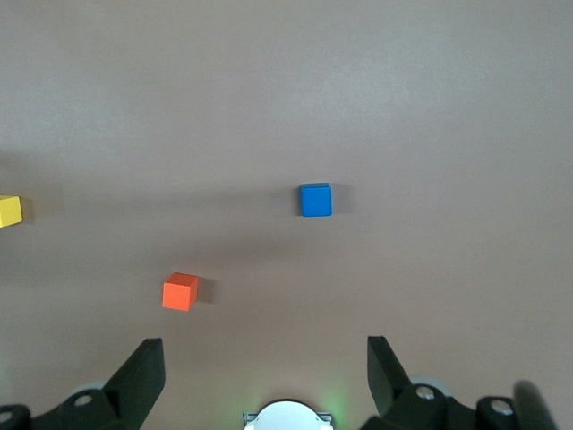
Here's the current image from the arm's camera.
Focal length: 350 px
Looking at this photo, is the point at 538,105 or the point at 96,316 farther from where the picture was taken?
I think the point at 96,316.

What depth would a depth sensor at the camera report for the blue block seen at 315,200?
It's roughly 23 in from the lens.

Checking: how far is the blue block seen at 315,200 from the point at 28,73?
Approximately 22 in.

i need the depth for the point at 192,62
Close to 23 in.

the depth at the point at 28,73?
It's roughly 24 in from the lens.

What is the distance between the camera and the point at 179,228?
Depth: 26 in.

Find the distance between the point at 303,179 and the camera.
The depth is 24 in.

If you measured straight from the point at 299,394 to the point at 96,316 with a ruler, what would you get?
approx 18 in

